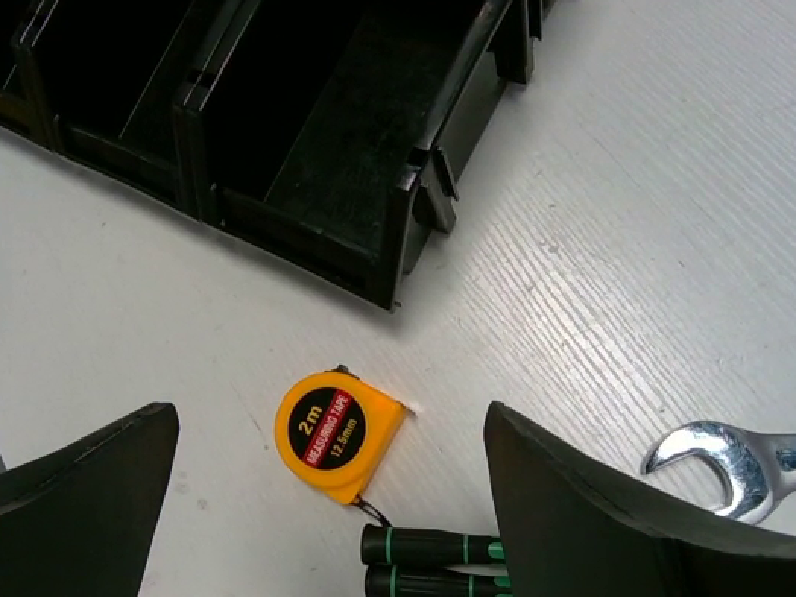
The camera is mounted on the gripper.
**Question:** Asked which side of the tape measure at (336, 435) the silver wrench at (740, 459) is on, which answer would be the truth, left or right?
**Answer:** Right

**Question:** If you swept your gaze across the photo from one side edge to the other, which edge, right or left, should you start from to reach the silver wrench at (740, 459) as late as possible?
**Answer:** Left

